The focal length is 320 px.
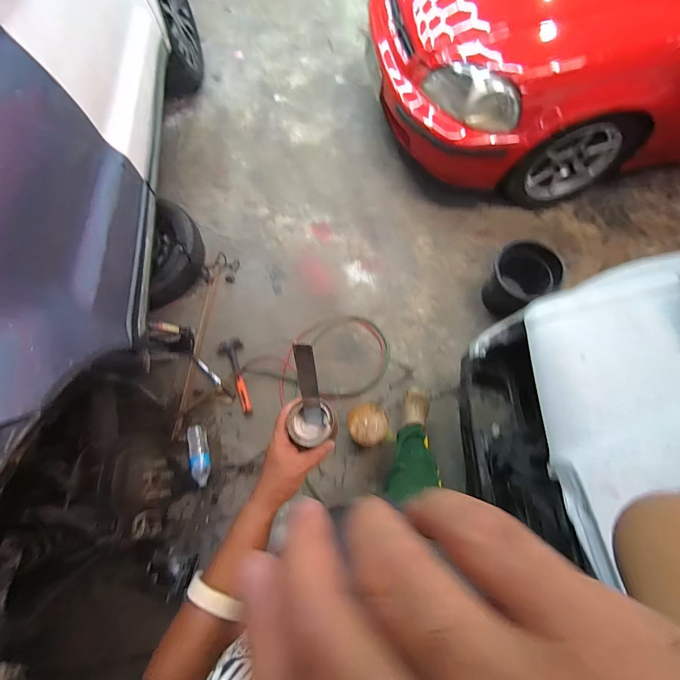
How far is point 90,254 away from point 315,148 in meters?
1.649

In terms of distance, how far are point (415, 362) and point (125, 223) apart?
1.329 metres

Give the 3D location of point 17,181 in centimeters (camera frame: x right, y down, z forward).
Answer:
(-85.4, -42.1, 83.8)

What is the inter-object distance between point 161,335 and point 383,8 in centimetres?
231.4

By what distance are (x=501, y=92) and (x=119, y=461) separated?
2184mm

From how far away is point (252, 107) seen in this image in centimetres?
222.8

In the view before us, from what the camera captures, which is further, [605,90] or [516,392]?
[605,90]

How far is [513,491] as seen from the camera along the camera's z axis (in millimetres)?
863

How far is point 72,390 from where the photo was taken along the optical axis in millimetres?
1095

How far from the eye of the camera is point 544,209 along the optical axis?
6.392 ft

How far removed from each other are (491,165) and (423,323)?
94.9 cm

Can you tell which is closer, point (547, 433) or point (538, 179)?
point (547, 433)

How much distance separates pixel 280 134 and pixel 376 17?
867mm

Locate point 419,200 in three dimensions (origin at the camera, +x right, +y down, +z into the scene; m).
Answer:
(0.489, -0.859, 1.944)

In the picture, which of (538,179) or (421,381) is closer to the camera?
(421,381)

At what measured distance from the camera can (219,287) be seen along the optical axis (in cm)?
175.8

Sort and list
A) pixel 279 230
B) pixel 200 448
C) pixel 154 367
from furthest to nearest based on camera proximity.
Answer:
1. pixel 279 230
2. pixel 154 367
3. pixel 200 448

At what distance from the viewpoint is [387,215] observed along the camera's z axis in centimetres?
189.1

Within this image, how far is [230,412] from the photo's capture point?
5.034ft

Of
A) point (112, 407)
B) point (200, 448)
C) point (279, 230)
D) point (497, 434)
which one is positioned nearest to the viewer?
point (497, 434)

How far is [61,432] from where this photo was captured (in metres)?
1.116

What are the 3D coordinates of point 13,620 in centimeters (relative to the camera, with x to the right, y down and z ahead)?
(-94.7, 81.3, 91.7)

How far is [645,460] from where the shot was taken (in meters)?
0.657
